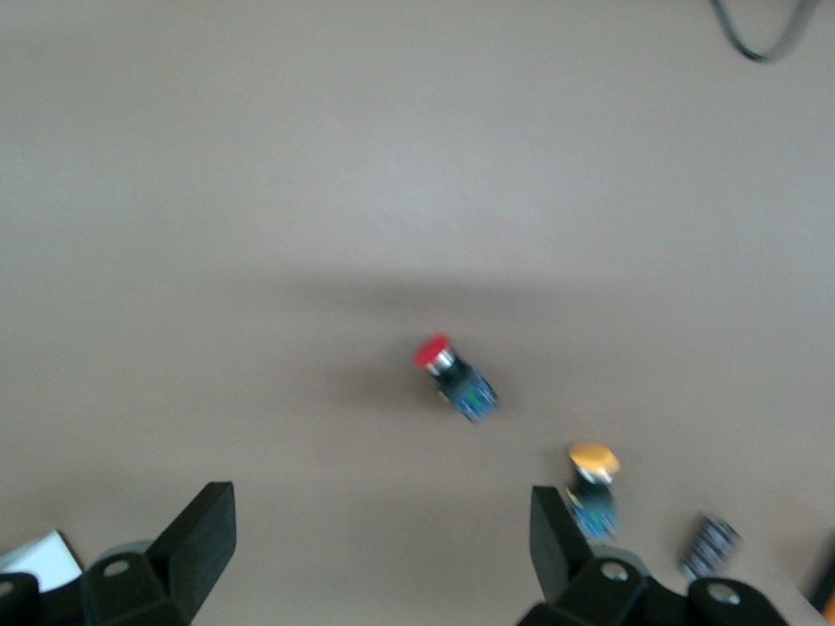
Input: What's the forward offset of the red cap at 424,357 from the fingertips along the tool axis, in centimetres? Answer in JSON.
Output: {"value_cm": 28.9}
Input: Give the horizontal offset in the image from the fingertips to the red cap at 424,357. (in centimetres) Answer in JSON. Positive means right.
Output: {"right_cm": 1.7}
